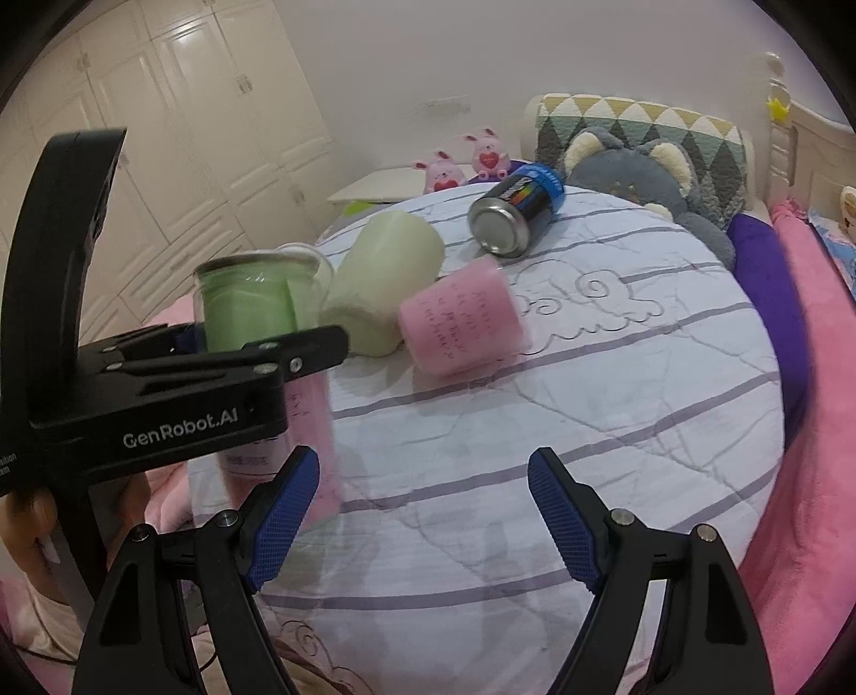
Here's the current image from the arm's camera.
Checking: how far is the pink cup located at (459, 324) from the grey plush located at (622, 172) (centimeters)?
Roughly 79.0 centimeters.
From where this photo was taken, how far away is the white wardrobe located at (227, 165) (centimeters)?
Roughly 136.8 centimeters.
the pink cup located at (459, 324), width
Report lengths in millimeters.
Roughly 68 millimeters.
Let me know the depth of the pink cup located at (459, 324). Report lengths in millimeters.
Roughly 188 millimeters.
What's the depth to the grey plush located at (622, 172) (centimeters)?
Roughly 61.0 centimeters.
